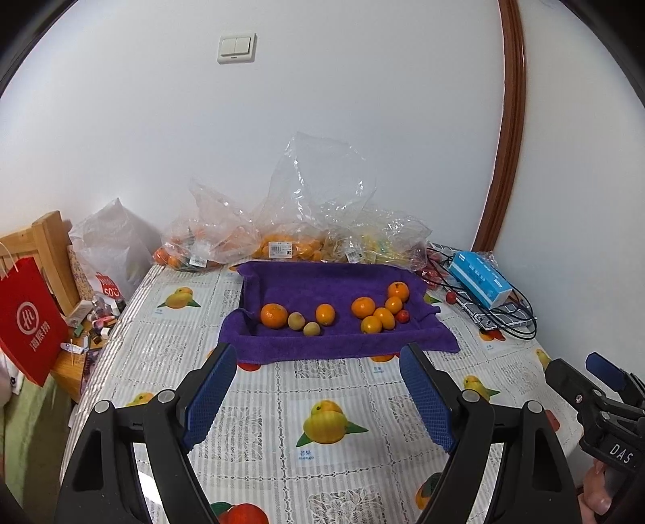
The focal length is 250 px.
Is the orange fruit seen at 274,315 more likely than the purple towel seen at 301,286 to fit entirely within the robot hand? Yes
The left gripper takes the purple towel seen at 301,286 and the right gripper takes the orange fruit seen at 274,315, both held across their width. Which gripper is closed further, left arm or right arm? Right arm
